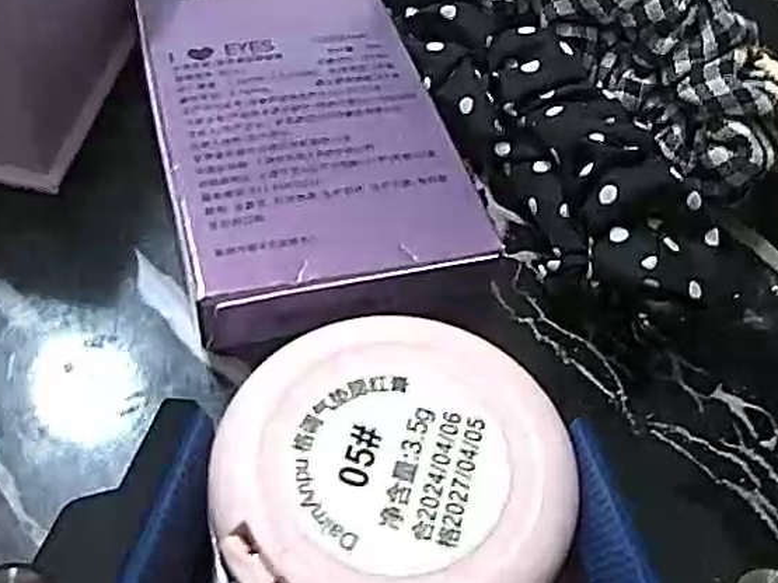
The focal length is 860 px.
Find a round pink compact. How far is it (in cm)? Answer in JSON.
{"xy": [389, 482], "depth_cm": 10.4}
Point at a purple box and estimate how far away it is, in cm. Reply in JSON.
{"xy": [318, 185], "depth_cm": 14.0}
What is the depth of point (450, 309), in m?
0.147
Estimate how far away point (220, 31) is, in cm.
16.2
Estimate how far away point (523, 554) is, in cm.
9.9
